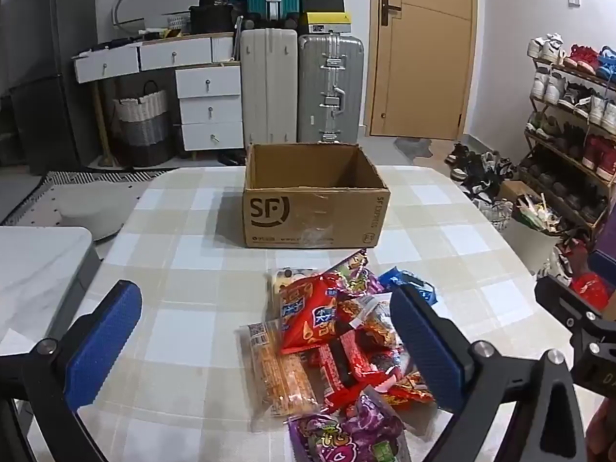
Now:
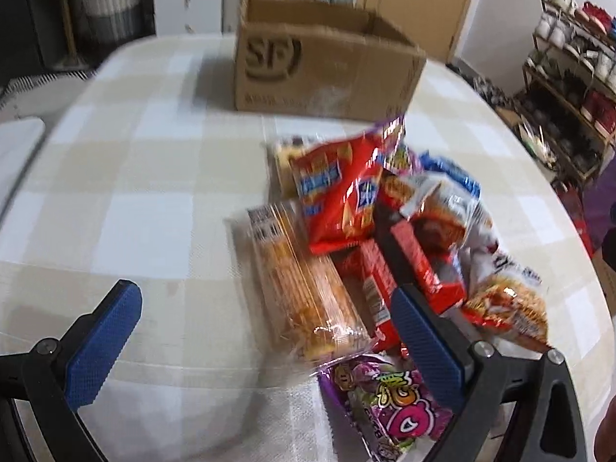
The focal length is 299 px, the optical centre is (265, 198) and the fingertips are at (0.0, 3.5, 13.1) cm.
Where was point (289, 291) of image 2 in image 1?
[268, 375]
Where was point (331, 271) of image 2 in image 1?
[295, 363]
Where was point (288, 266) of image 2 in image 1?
[269, 361]
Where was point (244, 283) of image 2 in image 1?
[246, 370]
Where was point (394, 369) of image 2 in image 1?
[334, 423]
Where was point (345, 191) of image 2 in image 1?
[306, 315]
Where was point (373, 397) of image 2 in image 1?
[318, 439]
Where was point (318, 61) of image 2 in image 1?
[303, 210]
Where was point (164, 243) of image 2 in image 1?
[194, 344]
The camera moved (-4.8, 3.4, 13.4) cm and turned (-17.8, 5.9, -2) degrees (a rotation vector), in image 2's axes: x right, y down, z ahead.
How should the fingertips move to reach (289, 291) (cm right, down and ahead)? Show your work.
Match in image 1: (268, 375)
Lens distortion: significant, but it mostly cancels in the depth
Corrected for the turn = (268, 375) rotated by (17.8, -5.9, 2) degrees = (234, 266)
Shift in x = 234 − 289 = -55 px
Pixels from centre = 234 − 265 = -31 px
Depth = (focal length × move right − pixels from centre × move ahead) ÷ shift = (299 × (-4.8) − (-31) × 13.4) ÷ (-55) = (-1435.2 − (-415.4)) ÷ (-55) = -1019.8 ÷ (-55) = 18.5 cm
Right of the camera ≈ 1.5 cm
Down from the camera ≈ 6.0 cm
Offset = (right, down, depth) − fingertips = (1.5, 6.0, 18.5) − (0.0, 3.5, 13.1) = (1.5, 2.5, 5.4) cm
Would closing now pinch that exact spot? no
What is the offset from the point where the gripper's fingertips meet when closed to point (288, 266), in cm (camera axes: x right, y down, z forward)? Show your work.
Match in image 1: (269, 361)
Lens distortion: significant, but it mostly cancels in the depth
Corrected for the turn = (269, 361) rotated by (17.8, -5.9, 2) degrees = (236, 255)
Shift in x = 236 − 288 = -52 px
Pixels from centre = 236 − 265 = -29 px
Depth = (focal length × move right − pixels from centre × move ahead) ÷ shift = (299 × (-4.8) − (-29) × 13.4) ÷ (-52) = (-1435.2 − (-388.6)) ÷ (-52) = -1046.6 ÷ (-52) = 20.1 cm
Right of the camera = (x − centre x) × depth ÷ focal length = (288 − 265) × 20.1 ÷ 299 = 1.5 cm
Down from the camera = (y − centre y) × depth ÷ focal length = (266 − 198) × 20.1 ÷ 299 = 4.6 cm
Offset = (right, down, depth) − fingertips = (1.5, 4.6, 20.1) − (0.0, 3.5, 13.1) = (1.5, 1.1, 7.0) cm
Would closing now pinch that exact spot? no
